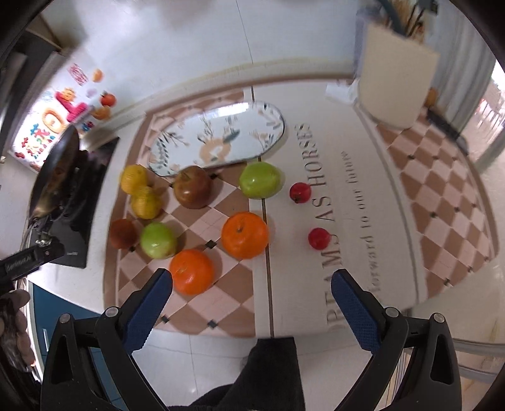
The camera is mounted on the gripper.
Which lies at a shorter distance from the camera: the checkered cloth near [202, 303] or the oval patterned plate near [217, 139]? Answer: checkered cloth
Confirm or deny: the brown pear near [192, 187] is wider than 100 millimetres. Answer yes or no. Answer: No
